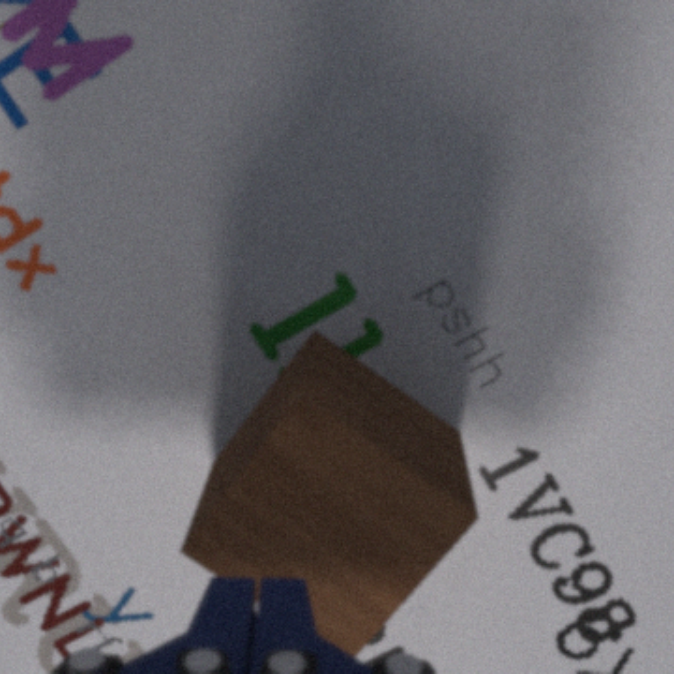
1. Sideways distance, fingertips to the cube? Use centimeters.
1.2 centimeters right
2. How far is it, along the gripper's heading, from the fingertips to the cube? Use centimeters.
2.3 centimeters
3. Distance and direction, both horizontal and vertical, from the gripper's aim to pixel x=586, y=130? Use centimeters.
5.9 centimeters right and 7.0 centimeters up
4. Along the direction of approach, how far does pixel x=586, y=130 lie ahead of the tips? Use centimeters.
6.1 centimeters
